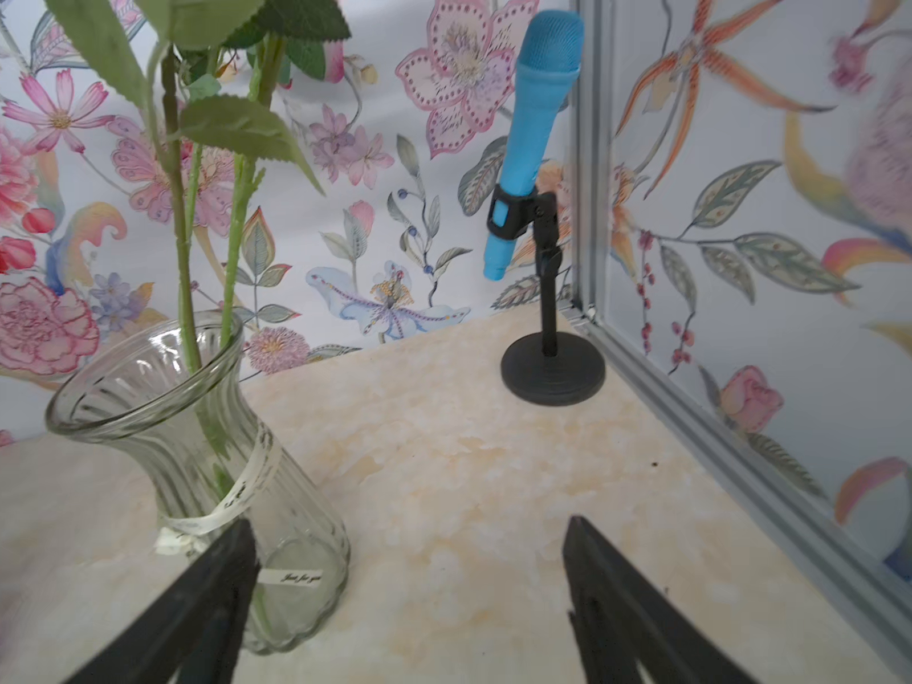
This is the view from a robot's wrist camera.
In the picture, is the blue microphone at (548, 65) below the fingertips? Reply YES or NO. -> NO
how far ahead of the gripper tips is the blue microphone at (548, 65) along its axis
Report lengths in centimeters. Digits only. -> 28.1
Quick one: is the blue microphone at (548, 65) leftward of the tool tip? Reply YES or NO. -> NO
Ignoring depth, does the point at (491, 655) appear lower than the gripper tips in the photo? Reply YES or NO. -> YES
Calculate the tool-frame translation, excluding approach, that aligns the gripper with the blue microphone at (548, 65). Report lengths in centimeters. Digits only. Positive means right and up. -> (10.4, 12.5)
